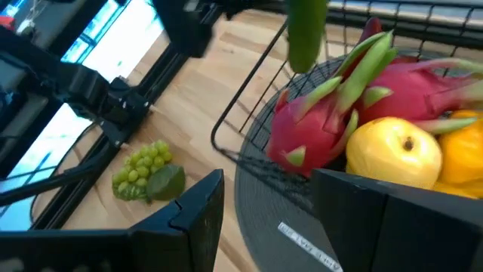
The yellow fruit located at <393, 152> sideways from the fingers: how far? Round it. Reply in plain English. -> The off-center distance of the yellow fruit located at <393, 152> from the gripper centerline is 11 centimeters to the right.
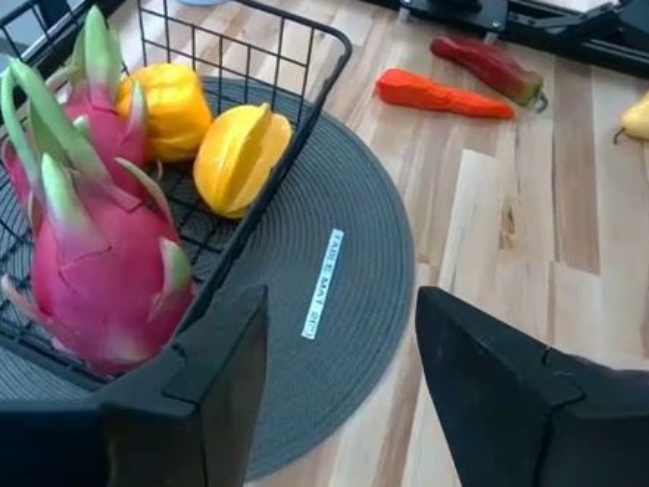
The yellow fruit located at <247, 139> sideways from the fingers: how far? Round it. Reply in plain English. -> The off-center distance of the yellow fruit located at <247, 139> from the gripper centerline is 6 centimeters to the left.
